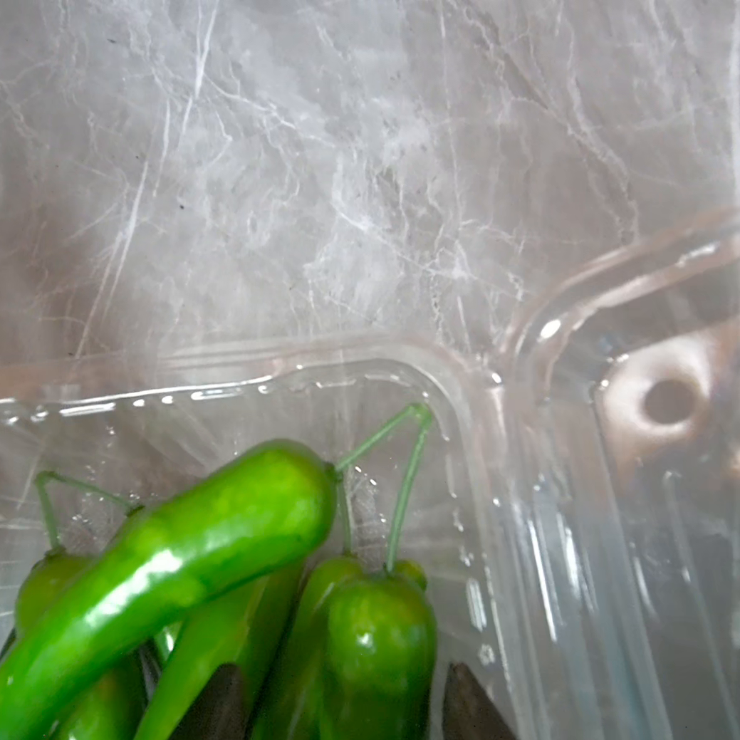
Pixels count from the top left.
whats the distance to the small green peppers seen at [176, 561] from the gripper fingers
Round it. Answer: ~0.04 m
